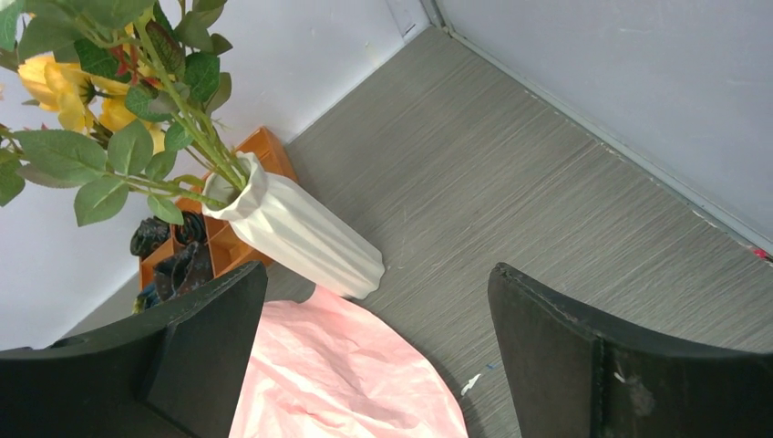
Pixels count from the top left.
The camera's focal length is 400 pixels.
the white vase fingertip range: 24.5 centimeters
